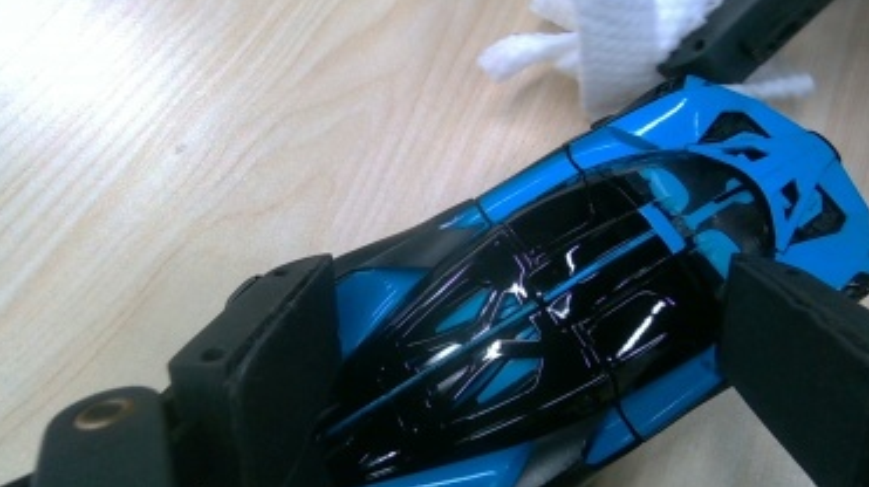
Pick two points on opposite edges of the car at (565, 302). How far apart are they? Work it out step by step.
Physical size: about 6.2 cm
Edge pixels: (502, 183), (641, 443)
Apparent size = sqrt((641 - 502)^2 + (443 - 183)^2) = 295 px
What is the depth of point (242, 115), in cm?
15.5
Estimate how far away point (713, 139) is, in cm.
12.3
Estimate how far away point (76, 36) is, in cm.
16.9
